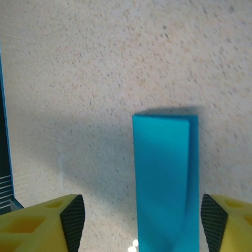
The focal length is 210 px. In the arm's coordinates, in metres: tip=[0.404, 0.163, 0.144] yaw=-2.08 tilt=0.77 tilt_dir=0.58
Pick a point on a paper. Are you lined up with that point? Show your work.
Paper: at (163, 173)
Where the gripper would land if it went straight down: (235, 149)
Gap right in the picture ~ -0.078 m
Gap up in the picture ~ -0.039 m
Picture right, in the arm's axes = (cos(yaw), sin(yaw)) = (cos(-2.08), sin(-2.08)) = (-0.487, -0.873)
Picture up, in the arm's axes = (-sin(yaw), cos(yaw)) = (0.873, -0.487)
Move = gap right * picture right + gap up * picture up = -0.078 * (-0.487, -0.873) + (-0.039) * (0.873, -0.487) = (0.004, 0.087) m
Goal = tip + move = (0.404, 0.163) + (0.004, 0.087) = (0.408, 0.250) m
Length of the move = sqrt(0.004**2 + 0.087**2) = 0.087 m
Lined up (within 0.02 m)? 0.087 >= 0.02, so no
